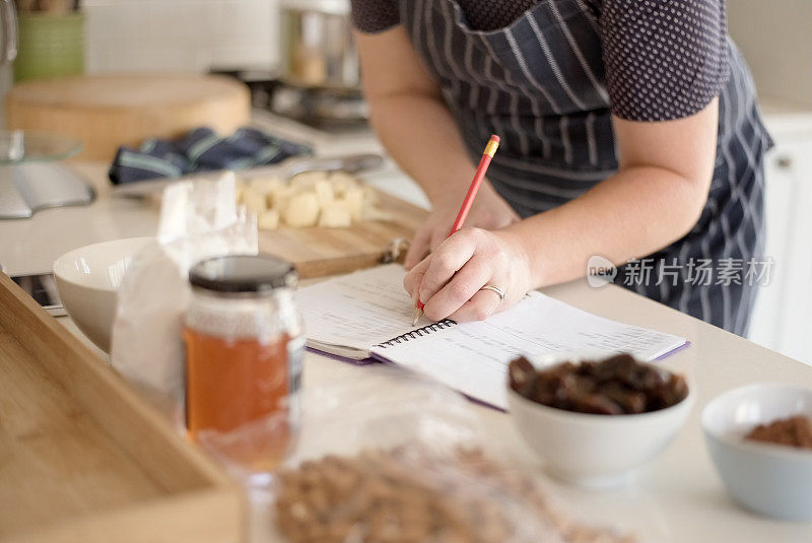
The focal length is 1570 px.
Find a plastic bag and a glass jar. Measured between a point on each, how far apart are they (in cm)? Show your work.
Plastic bag: pixel (167, 282), depth ≈ 107.5 cm
Glass jar: pixel (243, 356), depth ≈ 102.7 cm
Difference in the image plane ≈ 7.4 cm
Depth difference = 107.5 - 102.7 = 4.8 cm
Straight-line distance = √(difference in the image plane² + depth difference²) = √(7.4² + 4.8²) = 8.8 cm
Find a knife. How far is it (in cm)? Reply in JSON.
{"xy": [265, 171], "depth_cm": 183.1}
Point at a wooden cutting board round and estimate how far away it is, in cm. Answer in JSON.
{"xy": [128, 109], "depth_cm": 197.8}
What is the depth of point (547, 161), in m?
1.663
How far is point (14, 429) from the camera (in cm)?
112.7
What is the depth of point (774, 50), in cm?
238.4
